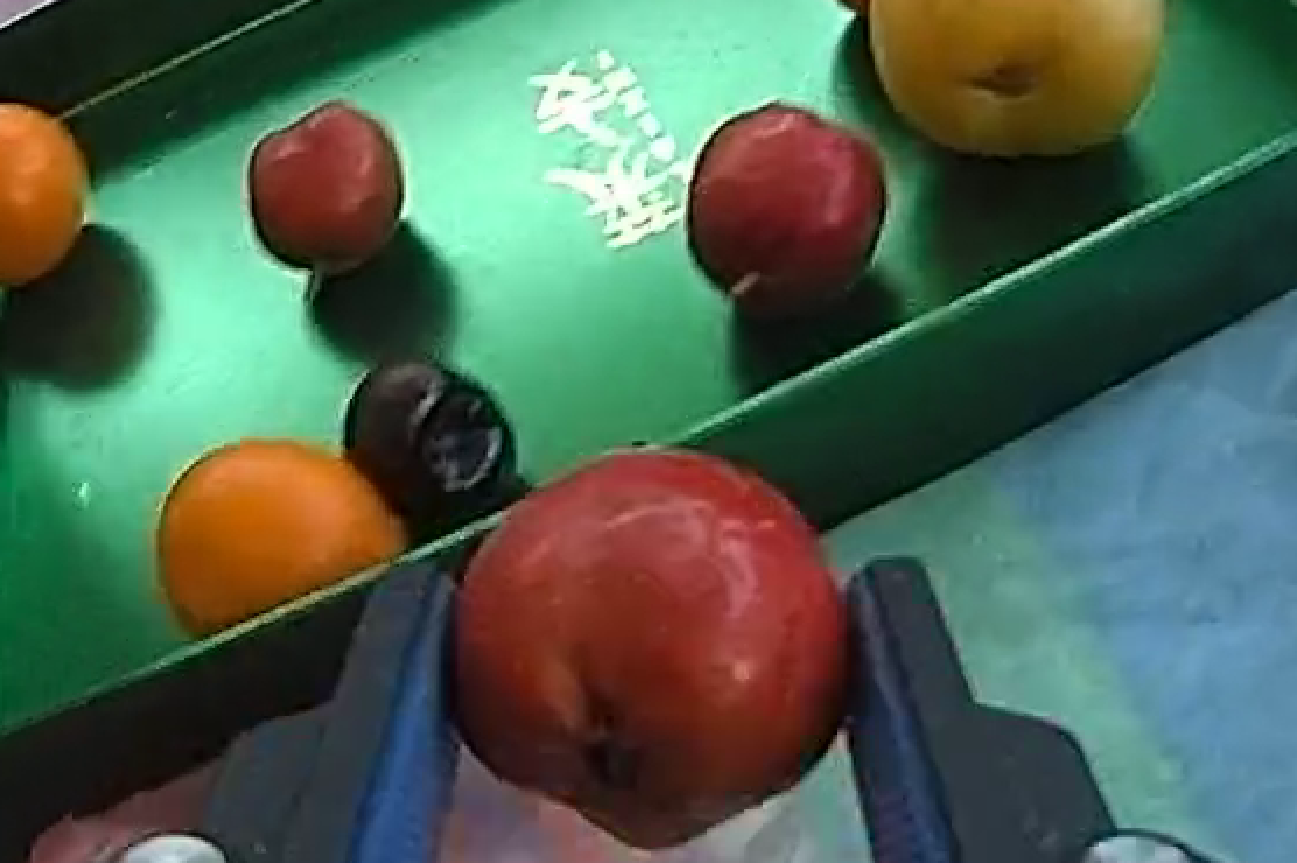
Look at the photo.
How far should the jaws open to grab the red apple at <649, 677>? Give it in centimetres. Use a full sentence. A gripper closing on the red apple at <649, 677> needs an opening of about 3.0 centimeters.
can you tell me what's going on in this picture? a gripper is holding a round red fruit in front of a green tray that has several other fruits in it, some orange, some red, one dark purple and one yellow.
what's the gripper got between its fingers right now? it's holding a round, shiny red fruit that looks like an apple.
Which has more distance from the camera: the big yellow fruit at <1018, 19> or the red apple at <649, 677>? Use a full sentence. Of the pair the red apple at <649, 677> and the big yellow fruit at <1018, 19>, the one farther out is the big yellow fruit.
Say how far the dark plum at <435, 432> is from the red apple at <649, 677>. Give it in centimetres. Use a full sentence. The red apple at <649, 677> lies at a distance from the dark plum at <435, 432> of about 12.4 centimeters.
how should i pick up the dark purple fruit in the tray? gently, around its sides, without squeezing hard
